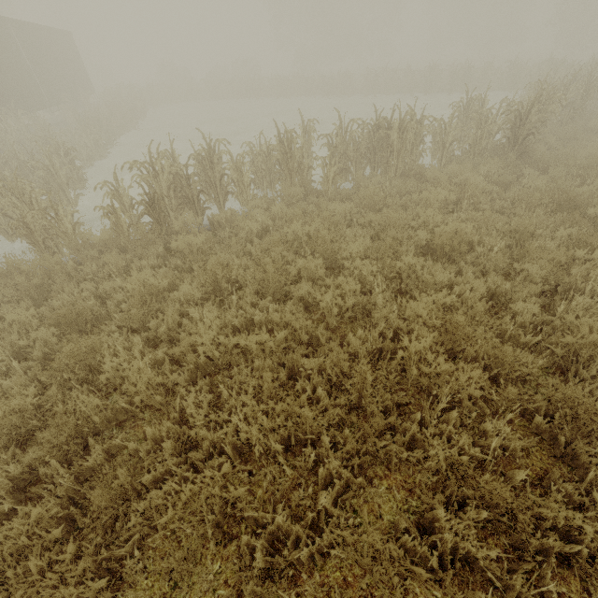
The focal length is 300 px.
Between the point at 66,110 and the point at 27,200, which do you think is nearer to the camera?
the point at 27,200

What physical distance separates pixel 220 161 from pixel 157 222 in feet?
9.59

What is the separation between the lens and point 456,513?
244cm

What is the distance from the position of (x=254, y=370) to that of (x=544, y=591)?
3.06m

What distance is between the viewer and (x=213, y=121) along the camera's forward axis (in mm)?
22234

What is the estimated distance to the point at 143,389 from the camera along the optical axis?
321 cm

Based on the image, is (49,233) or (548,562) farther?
(49,233)

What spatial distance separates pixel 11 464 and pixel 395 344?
4241mm

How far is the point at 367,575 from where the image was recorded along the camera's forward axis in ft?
7.37

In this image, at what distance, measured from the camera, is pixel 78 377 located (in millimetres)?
3768

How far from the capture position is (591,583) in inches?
85.0

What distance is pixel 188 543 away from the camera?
2.37m

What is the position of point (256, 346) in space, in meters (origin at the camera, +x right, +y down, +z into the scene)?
(-0.52, 0.57, 3.64)

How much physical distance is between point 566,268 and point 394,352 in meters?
3.18

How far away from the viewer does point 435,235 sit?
17.0ft

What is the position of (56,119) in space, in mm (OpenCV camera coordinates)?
(-17410, -12915, 21469)

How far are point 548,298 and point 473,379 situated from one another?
2.67 m

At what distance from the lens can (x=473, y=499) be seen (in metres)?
2.50

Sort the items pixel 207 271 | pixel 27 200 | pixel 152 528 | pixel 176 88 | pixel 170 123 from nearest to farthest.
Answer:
1. pixel 152 528
2. pixel 207 271
3. pixel 27 200
4. pixel 170 123
5. pixel 176 88

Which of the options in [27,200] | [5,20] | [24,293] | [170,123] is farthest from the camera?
[170,123]

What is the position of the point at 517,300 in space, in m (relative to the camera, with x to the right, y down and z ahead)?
(3.12, 0.02, 4.28)
